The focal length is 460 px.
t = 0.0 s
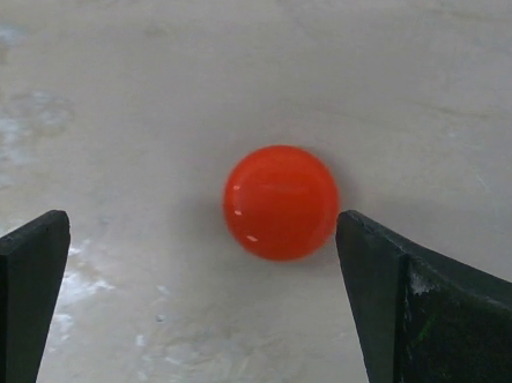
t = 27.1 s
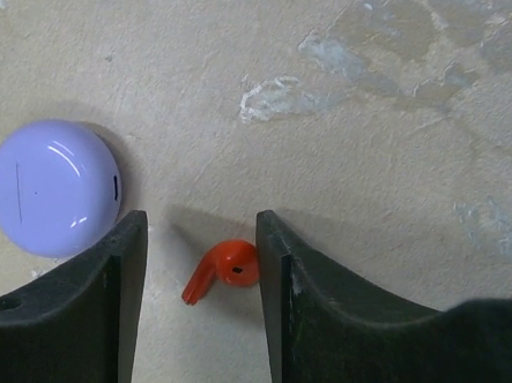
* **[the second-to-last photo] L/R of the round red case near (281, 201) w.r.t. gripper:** Right.
